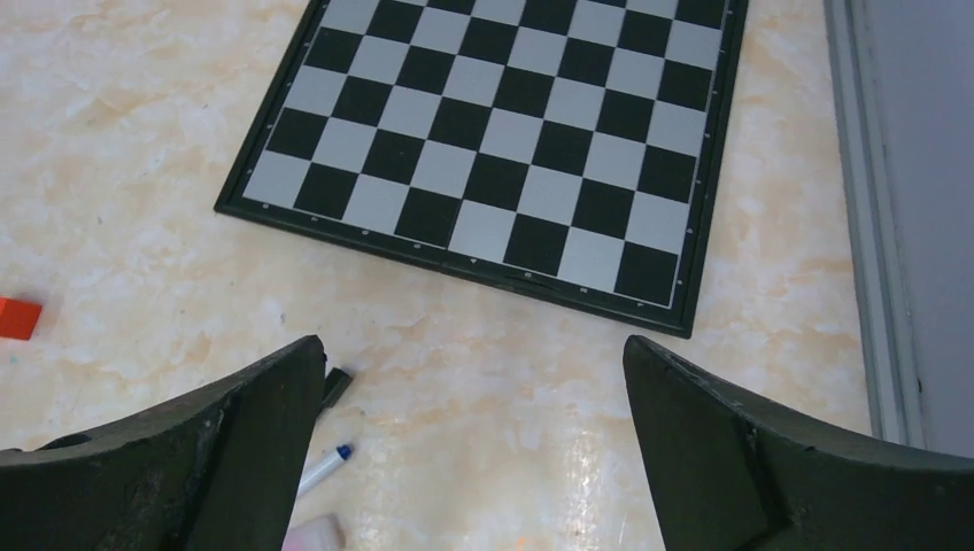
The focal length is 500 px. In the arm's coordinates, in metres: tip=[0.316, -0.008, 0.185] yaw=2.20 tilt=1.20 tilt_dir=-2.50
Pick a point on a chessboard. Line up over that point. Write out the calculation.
Chessboard: at (505, 138)
Going straight down, the gripper lands at: (485, 400)
Gap right in the image ≈ 0.015 m
Gap up in the image ≈ 0.170 m
Image right, in the arm's axes = (cos(yaw), sin(yaw)) = (cos(2.20), sin(2.20)) = (-0.589, 0.808)
Image up, in the arm's axes = (-sin(yaw), cos(yaw)) = (-0.808, -0.589)
Move = gap right × image right + gap up × image up = 0.015 × (-0.589, 0.808) + 0.170 × (-0.808, -0.589) = (-0.146, -0.088) m
New position = tip + move = (0.316, -0.008) + (-0.146, -0.088) = (0.170, -0.096) m
Length of the move = √((-0.146)² + (-0.088)²) = 0.170 m
Already lined up (within 0.02 m)? 0.170 ≥ 0.02, so no
